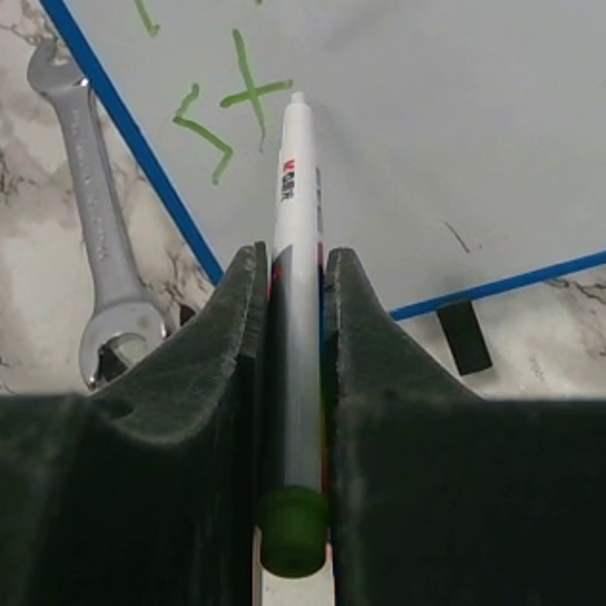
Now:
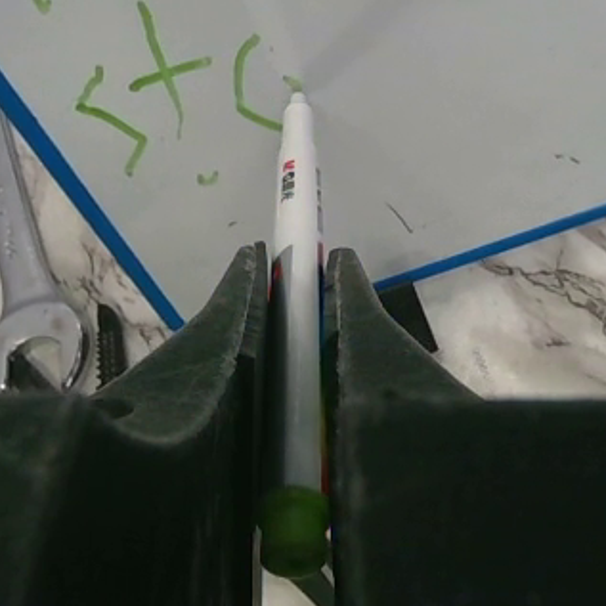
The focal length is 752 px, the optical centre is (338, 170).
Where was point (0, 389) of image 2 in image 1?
[90, 380]
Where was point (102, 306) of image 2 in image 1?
[184, 308]
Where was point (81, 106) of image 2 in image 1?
[178, 118]
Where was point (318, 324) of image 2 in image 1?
on the gripper
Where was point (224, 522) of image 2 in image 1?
on the gripper
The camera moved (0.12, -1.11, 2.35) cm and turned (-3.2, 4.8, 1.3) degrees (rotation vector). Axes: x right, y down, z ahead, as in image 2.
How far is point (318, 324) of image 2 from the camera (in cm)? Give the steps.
Match in image 1: it moves with the camera, so can't triangulate
Estimated depth ≈ 12.3 cm
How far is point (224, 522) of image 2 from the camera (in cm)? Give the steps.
Match in image 1: it moves with the camera, so can't triangulate
Estimated depth ≈ 7.1 cm
